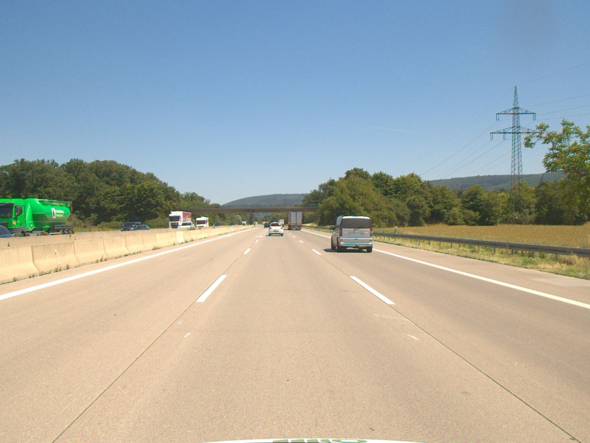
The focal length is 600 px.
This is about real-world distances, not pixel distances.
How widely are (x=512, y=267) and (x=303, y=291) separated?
37.9ft

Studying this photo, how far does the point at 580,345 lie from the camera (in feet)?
25.4

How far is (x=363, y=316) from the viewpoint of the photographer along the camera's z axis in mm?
10078

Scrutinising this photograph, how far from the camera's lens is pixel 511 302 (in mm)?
12043

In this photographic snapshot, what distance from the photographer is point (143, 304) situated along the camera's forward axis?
11145 mm

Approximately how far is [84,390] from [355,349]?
3.26 meters

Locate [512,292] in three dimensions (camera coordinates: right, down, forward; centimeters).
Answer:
(501, 155, 1382)

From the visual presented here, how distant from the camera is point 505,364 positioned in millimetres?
6608

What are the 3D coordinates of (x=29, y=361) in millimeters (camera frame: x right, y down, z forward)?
(-2970, 1488, 6643)

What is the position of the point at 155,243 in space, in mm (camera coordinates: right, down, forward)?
(-7874, 1208, 33576)

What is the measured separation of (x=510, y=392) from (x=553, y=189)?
33477 mm

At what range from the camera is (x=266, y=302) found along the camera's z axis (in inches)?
464

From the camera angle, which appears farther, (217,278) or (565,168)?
(565,168)

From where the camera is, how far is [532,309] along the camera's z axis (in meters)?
10.9

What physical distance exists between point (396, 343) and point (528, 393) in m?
2.51

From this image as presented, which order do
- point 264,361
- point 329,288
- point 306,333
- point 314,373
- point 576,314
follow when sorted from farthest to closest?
point 329,288 > point 576,314 > point 306,333 > point 264,361 > point 314,373

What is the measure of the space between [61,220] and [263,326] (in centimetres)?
5074

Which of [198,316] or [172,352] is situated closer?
[172,352]

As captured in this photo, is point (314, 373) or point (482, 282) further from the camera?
point (482, 282)

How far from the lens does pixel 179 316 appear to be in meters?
9.89

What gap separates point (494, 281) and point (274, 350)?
10531 millimetres

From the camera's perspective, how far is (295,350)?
7261 millimetres

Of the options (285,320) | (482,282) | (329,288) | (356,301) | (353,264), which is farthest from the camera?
(353,264)
